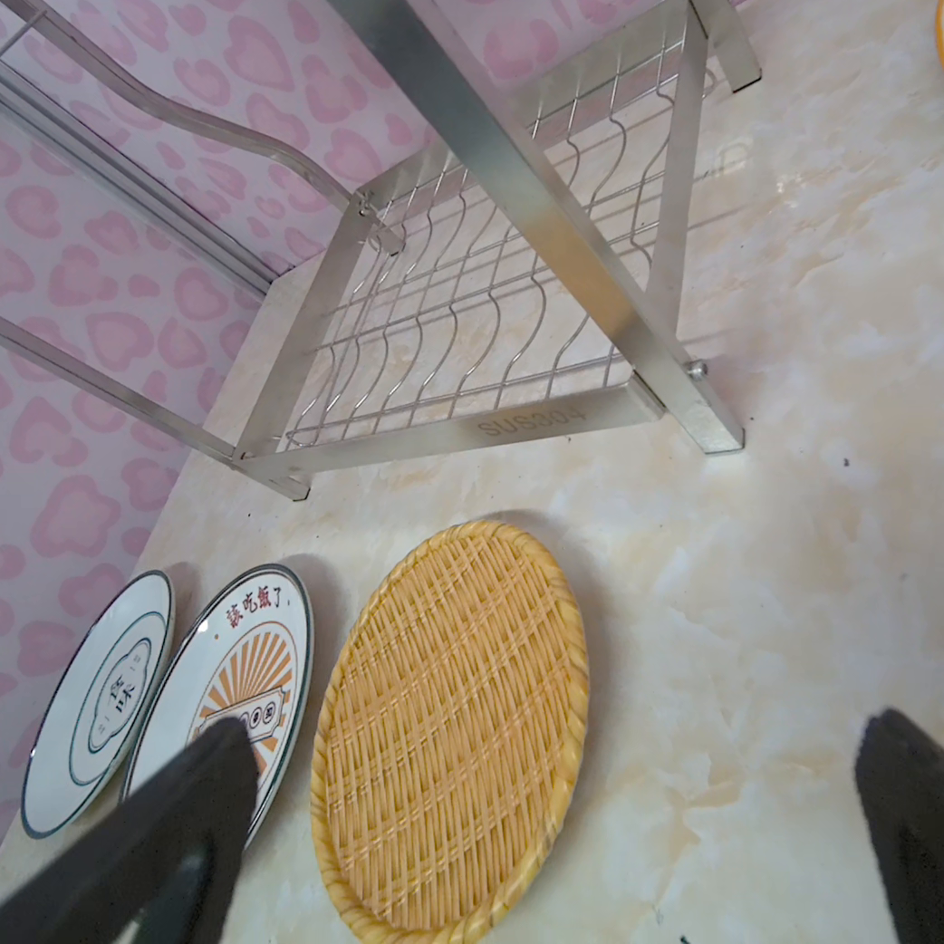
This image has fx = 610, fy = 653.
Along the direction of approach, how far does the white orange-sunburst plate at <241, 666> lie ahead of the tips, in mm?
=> Along the gripper's pointing direction, the white orange-sunburst plate at <241, 666> lies ahead of the fingertips by 255 mm.
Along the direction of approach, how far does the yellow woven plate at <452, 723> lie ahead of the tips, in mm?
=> Along the gripper's pointing direction, the yellow woven plate at <452, 723> lies ahead of the fingertips by 143 mm.
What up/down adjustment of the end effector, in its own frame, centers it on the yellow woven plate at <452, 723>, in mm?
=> The gripper's vertical error to the yellow woven plate at <452, 723>, expressed in its own frame, is 182 mm down.
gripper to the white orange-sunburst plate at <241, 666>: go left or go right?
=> In this image, the white orange-sunburst plate at <241, 666> sits on the gripper's left.
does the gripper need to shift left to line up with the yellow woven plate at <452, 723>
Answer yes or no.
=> yes
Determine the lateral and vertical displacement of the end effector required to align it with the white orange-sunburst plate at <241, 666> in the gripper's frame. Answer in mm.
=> To line the gripper up with the white orange-sunburst plate at <241, 666> in its own frame, it should move 231 mm left and 273 mm down.
